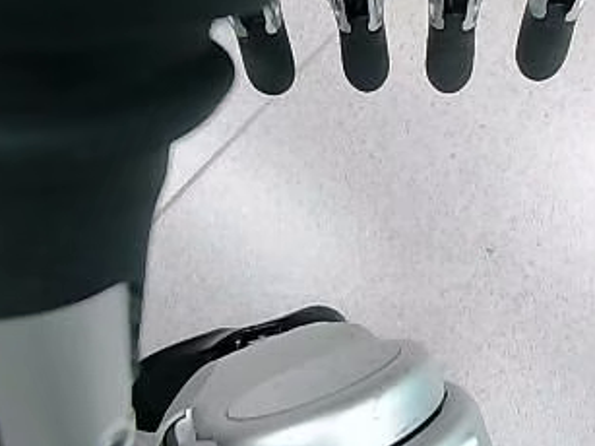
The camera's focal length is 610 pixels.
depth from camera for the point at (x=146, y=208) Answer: Roughly 71 millimeters.
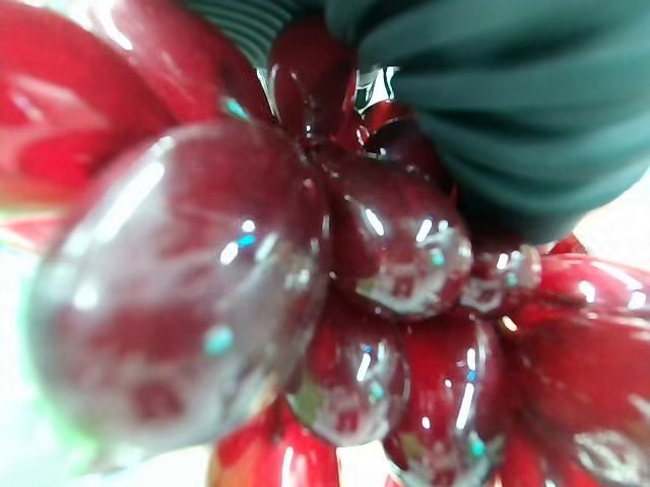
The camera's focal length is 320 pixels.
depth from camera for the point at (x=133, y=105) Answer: Roughly 46 millimeters.
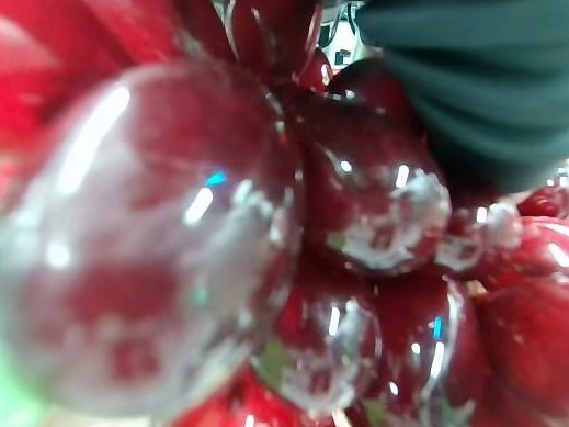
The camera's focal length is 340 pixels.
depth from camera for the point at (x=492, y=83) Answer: Roughly 52 millimeters.
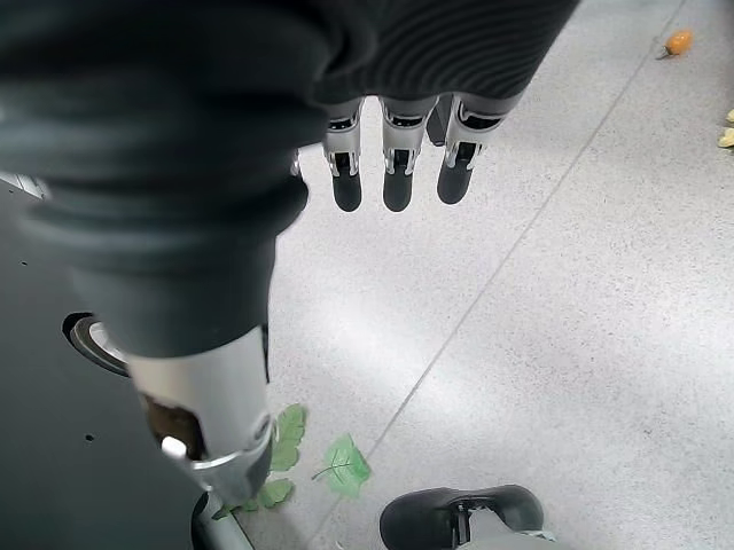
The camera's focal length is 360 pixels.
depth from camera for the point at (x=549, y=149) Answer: Roughly 616 millimeters.
